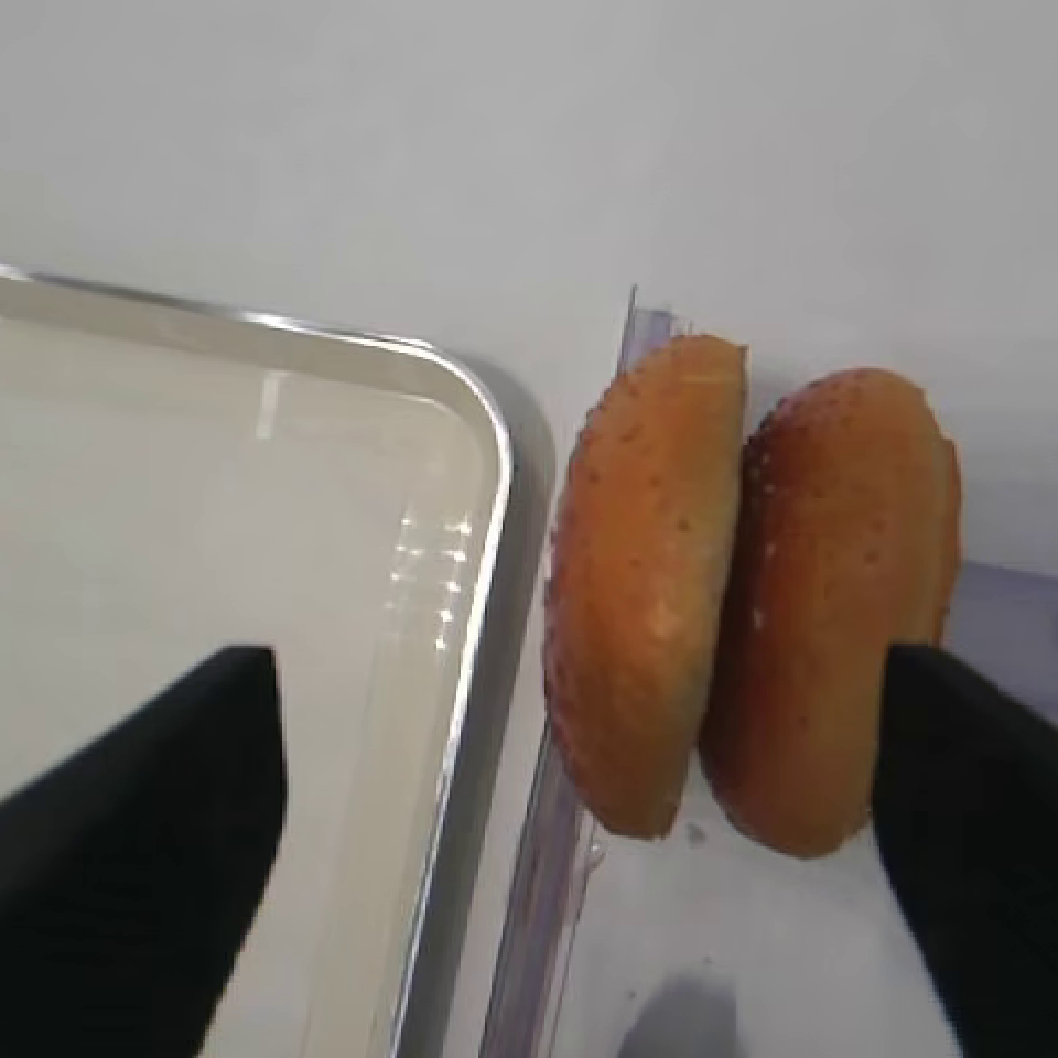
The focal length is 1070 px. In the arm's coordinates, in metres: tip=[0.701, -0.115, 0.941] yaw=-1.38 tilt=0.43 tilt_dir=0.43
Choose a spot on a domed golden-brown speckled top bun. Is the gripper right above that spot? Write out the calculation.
Domed golden-brown speckled top bun: pixel (646, 516)
Where the gripper would land: (606, 667)
Gap right in the image: about 0.007 m
Gap up in the image: about 0.023 m
Image right, in the arm's axes = (cos(yaw), sin(yaw)) = (cos(-1.38), sin(-1.38)) = (0.190, -0.982)
Image up, in the arm's axes = (-sin(yaw), cos(yaw)) = (0.982, 0.190)
Move = gap right * image right + gap up * image up = 0.007 * (0.190, -0.982) + 0.023 * (0.982, 0.190) = (0.024, -0.003) m
New position = tip + move = (0.701, -0.115) + (0.024, -0.003) = (0.725, -0.118) m
Distance to move = sqrt(0.024^2 + (-0.003)^2) = 0.024 m
Lined up (within 0.02 m)? 0.024 >= 0.02, so no
